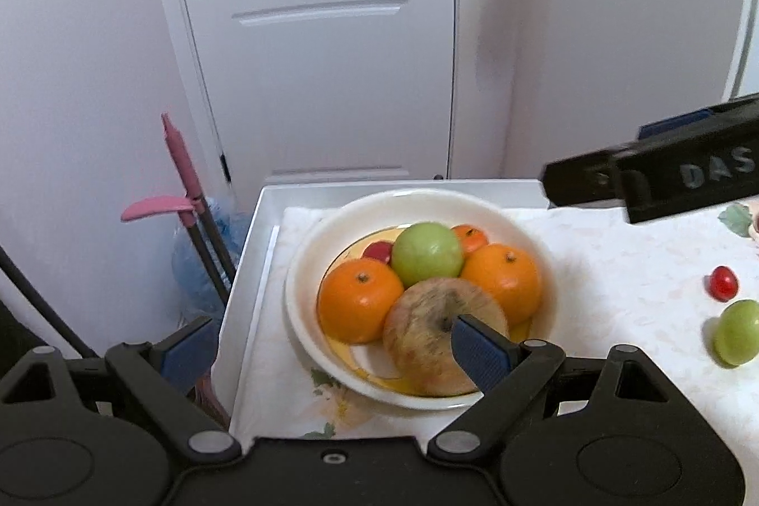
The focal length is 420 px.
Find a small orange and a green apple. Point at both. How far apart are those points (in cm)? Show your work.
Small orange: at (357, 295), depth ≈ 25.8 cm
Green apple: at (425, 249), depth ≈ 27.4 cm
Difference across the image ≈ 5.4 cm
Depth difference = 27.4 - 25.8 = 1.6 cm
Total distance = √(difference across the image² + depth difference²) = √(5.4² + 1.6²) = 5.6 cm
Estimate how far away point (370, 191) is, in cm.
36.5
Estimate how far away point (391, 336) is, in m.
0.228
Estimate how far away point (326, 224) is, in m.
0.334
